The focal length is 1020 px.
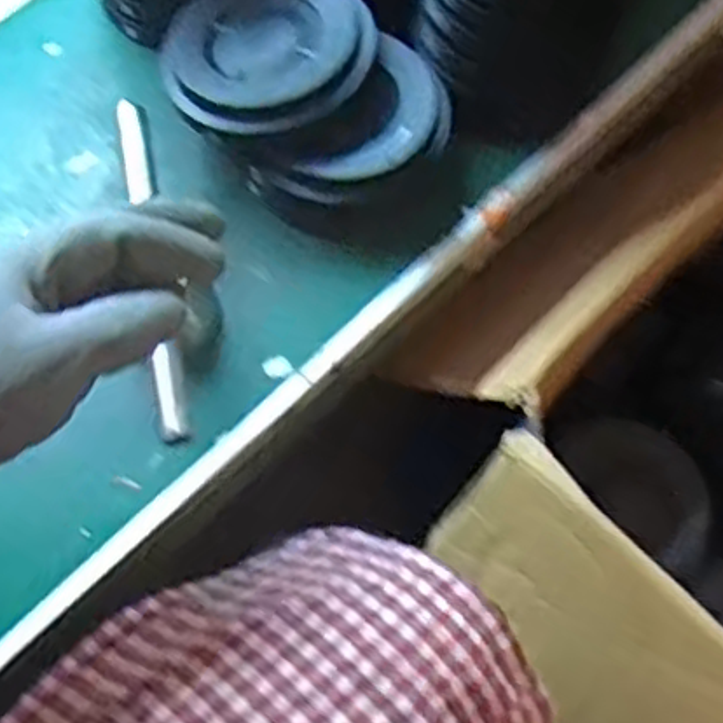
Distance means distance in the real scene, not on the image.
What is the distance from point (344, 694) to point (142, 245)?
0.192m

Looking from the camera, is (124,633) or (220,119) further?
(220,119)

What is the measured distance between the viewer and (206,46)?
0.596 m

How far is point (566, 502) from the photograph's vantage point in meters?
0.582

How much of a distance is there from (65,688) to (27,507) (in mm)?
176

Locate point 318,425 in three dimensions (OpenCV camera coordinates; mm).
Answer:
(-31, 46, 725)

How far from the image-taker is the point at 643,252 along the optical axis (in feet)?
2.156

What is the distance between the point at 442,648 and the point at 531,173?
33.1 cm

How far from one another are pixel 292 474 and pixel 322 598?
31.3 cm

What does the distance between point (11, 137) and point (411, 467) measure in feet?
1.244

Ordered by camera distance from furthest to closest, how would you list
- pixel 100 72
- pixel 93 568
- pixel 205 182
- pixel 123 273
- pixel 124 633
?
pixel 100 72 > pixel 205 182 > pixel 93 568 > pixel 124 633 > pixel 123 273

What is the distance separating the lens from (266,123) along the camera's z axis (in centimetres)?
57.1

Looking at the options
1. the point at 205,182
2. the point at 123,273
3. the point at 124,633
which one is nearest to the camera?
the point at 123,273

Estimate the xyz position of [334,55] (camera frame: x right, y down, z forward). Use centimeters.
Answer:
(-1.5, -17.2, 57.8)

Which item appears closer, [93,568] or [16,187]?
[93,568]

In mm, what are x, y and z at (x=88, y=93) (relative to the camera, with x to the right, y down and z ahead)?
(-175, -171, 651)

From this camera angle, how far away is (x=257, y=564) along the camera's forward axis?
468mm

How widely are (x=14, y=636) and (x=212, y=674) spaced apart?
0.521ft

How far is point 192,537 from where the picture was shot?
0.701 meters

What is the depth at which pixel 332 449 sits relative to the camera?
2.434 feet

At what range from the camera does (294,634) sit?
41.0 centimetres

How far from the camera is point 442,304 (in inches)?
30.15

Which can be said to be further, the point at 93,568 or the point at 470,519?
the point at 470,519
